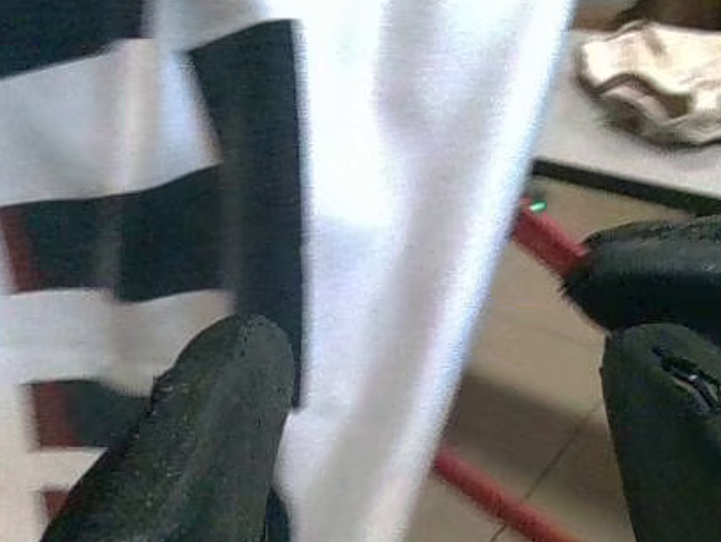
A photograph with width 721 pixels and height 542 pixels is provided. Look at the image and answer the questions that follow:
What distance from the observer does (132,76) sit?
144mm

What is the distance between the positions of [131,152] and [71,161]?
16mm

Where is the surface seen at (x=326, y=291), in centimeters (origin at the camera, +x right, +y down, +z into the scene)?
(-0.7, 0.4, 13.5)

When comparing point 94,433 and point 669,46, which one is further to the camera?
point 669,46

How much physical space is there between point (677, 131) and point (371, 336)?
26.28 inches

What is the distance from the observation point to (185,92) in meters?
0.140

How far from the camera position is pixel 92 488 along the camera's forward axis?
0.213 feet

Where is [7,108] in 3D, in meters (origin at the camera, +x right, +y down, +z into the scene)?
(-0.075, -0.034, 0.154)

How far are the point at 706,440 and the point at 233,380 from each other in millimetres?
51

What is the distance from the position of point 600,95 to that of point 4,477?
766mm

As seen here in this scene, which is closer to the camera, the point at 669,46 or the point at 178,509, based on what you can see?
the point at 178,509

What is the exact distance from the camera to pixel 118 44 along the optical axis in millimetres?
144

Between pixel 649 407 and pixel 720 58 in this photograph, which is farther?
pixel 720 58

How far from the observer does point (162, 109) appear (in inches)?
5.59

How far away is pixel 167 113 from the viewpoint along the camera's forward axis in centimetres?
14.2

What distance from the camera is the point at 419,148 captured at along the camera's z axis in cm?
13.6

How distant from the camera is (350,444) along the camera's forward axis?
0.430 feet

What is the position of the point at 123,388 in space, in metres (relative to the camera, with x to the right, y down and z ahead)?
(-0.052, 0.026, 0.156)

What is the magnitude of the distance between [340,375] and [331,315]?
0.011 m

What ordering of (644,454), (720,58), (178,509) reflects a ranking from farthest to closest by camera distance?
(720,58)
(644,454)
(178,509)

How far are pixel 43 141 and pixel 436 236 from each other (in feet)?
0.283

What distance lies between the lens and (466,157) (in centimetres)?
13.2

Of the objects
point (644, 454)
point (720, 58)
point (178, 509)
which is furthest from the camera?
point (720, 58)
